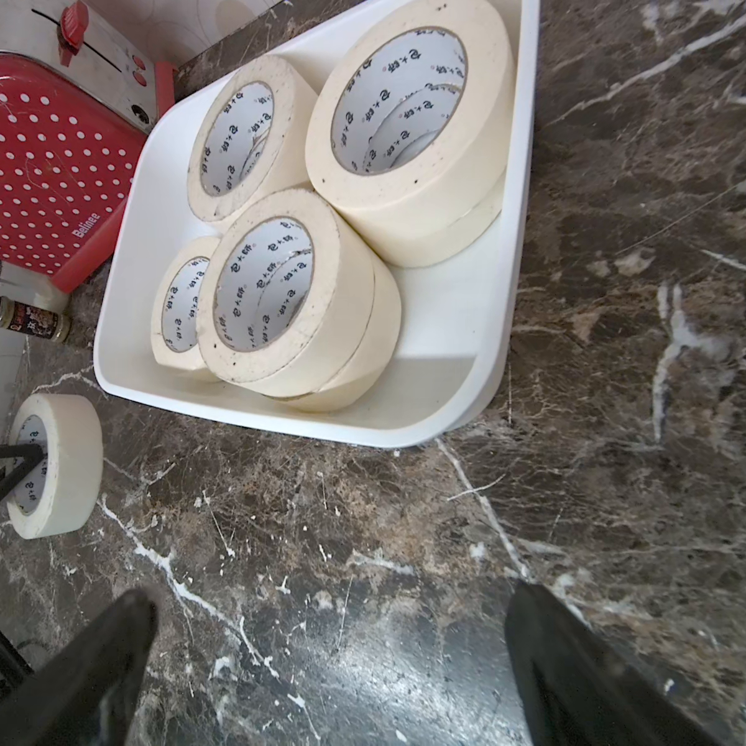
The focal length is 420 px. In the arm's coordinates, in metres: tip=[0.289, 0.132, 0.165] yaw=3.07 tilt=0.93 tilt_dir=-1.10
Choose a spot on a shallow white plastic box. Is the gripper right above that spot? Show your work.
Shallow white plastic box: pixel (437, 384)
Spot straight below the gripper: (503, 552)
Offset right in the picture ≈ -0.028 m
Offset up in the picture ≈ 0.088 m
Picture right, in the arm's axes = (cos(yaw), sin(yaw)) = (cos(3.07), sin(3.07)) = (-0.997, 0.072)
Picture up, in the arm's axes = (-sin(yaw), cos(yaw)) = (-0.072, -0.997)
Move = offset right × picture right + offset up × picture up = -0.028 × (-0.997, 0.072) + 0.088 × (-0.072, -0.997) = (0.022, -0.090) m
Goal = tip + move = (0.289, 0.132) + (0.022, -0.090) = (0.311, 0.042) m
Distance to move = √(0.022² + (-0.090)²) = 0.093 m
Lined up (within 0.02 m)? 0.093 ≥ 0.02, so no
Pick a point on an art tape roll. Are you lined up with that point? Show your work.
Art tape roll: pixel (408, 133)
Spot straight below the gripper: (503, 552)
Offset right in the picture ≈ -0.033 m
Offset up in the picture ≈ 0.254 m
Picture right, in the arm's axes = (cos(yaw), sin(yaw)) = (cos(3.07), sin(3.07)) = (-0.997, 0.072)
Picture up, in the arm's axes = (-sin(yaw), cos(yaw)) = (-0.072, -0.997)
Move = offset right × picture right + offset up × picture up = -0.033 × (-0.997, 0.072) + 0.254 × (-0.072, -0.997) = (0.015, -0.256) m
Goal = tip + move = (0.289, 0.132) + (0.015, -0.256) = (0.304, -0.124) m
Distance to move = √(0.015² + (-0.256)²) = 0.256 m
Lined up (within 0.02 m)? 0.256 ≥ 0.02, so no
